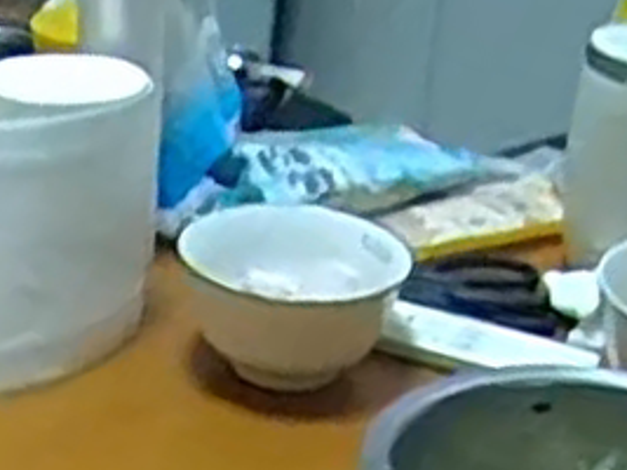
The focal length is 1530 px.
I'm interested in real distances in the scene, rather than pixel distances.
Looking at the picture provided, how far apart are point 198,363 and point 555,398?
0.20 m

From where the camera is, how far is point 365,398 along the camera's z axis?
0.78 metres

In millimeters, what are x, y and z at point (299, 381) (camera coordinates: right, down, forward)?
(-7, 72, 747)

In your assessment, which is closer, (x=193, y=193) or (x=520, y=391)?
(x=520, y=391)

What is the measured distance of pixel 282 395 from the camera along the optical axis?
2.481 feet

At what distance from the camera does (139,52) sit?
88.6 cm

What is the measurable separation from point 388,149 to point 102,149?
0.993 feet

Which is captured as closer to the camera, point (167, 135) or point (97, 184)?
point (97, 184)

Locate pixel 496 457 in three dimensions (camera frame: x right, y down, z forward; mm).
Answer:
(76, 92, 629)

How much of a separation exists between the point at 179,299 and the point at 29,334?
5.87 inches

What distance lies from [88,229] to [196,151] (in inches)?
8.36

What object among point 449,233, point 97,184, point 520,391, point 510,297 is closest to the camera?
point 520,391

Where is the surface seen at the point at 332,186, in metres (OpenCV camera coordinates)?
(0.011, -0.029, 0.933)

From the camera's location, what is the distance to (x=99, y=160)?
73.8 centimetres

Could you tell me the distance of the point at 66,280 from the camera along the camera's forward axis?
2.383 feet

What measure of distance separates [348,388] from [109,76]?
20.1cm

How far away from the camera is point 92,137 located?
71.8cm

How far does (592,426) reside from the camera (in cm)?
62.3

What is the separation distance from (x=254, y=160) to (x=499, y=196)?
0.525 ft

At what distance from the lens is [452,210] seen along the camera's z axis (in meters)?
0.98

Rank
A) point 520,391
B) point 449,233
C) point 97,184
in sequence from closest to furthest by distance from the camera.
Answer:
point 520,391
point 97,184
point 449,233

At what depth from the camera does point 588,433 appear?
624 mm

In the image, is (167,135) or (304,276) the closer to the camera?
(304,276)
